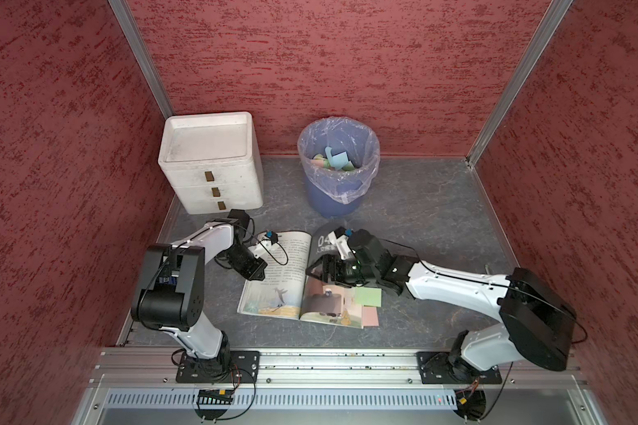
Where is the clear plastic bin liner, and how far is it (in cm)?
(354, 140), 99.2 cm
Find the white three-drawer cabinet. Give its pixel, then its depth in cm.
(213, 161), 87.6 cm
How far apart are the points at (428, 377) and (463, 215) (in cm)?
55.1
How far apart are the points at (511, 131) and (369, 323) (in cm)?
81.0
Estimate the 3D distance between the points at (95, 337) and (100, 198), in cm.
35.4
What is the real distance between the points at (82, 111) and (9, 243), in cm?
32.6
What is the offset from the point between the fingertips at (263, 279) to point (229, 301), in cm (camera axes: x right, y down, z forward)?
-9.3, 5.4, -3.4
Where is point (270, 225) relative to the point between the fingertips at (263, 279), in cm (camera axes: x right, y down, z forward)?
0.0, -14.4, 13.2
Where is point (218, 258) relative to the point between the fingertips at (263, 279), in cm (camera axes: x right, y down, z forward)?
-8.8, -10.0, -14.8
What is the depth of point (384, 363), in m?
0.768
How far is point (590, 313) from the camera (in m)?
0.734
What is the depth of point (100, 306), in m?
0.767
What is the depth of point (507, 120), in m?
1.057
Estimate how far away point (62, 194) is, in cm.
64.8
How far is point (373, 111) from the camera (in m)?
1.089
